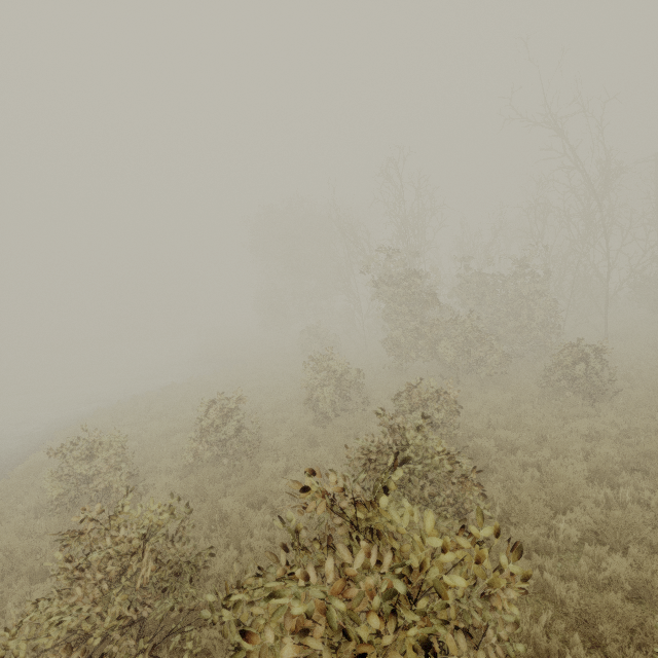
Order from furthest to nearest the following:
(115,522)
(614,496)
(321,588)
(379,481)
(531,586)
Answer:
(614,496) > (531,586) > (115,522) > (379,481) > (321,588)

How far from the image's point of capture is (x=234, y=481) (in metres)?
8.61

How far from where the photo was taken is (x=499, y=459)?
8.30m

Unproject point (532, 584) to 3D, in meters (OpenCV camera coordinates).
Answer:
(2.96, 3.73, 4.80)

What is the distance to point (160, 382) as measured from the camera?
23.5 m

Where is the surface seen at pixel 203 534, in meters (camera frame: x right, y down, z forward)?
(-2.58, 4.20, 6.74)

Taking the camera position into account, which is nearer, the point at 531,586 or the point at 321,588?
the point at 321,588

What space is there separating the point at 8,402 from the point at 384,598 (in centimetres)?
3302

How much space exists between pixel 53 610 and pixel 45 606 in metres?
0.17

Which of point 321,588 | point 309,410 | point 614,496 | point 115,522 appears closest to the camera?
point 321,588

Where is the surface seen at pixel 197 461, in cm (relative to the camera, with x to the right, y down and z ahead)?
(-411, 414, 1032)

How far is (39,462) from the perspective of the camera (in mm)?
11070

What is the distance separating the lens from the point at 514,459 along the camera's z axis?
8094 millimetres

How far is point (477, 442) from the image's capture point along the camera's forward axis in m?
8.42

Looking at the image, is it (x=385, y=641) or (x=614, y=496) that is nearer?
(x=385, y=641)

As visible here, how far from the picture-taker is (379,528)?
2.78 meters

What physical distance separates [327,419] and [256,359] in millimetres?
14197

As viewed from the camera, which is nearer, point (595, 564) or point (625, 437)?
point (595, 564)

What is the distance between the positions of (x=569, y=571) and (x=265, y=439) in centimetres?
820

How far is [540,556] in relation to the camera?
5281mm

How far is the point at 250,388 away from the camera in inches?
672
